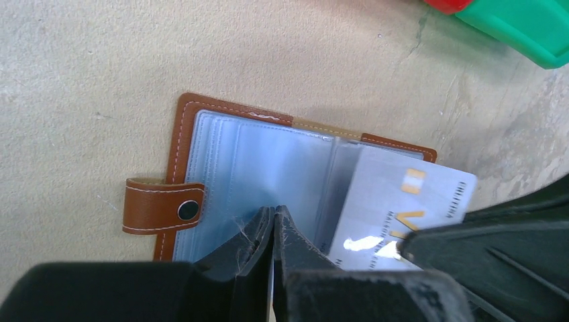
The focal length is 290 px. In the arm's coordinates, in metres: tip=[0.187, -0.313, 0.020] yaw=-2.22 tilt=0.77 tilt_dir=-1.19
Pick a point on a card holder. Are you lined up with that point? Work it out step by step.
Card holder: at (264, 159)
Spot straight below the gripper: (264, 205)
Error right in the image ≈ -0.003 m
Error up in the image ≈ 0.027 m
Image right, in the arm's axes = (cos(yaw), sin(yaw)) = (cos(-2.22), sin(-2.22)) = (-0.605, -0.797)
Image up, in the arm's axes = (-sin(yaw), cos(yaw)) = (0.797, -0.605)
Move = error right × image right + error up × image up = -0.003 × (-0.605, -0.797) + 0.027 × (0.797, -0.605) = (0.023, -0.014) m
New position = tip + move = (0.187, -0.313) + (0.023, -0.014) = (0.210, -0.327) m
Distance to move = √(0.023² + (-0.014)²) = 0.027 m
Lined up (within 0.02 m)? 0.027 ≥ 0.02, so no
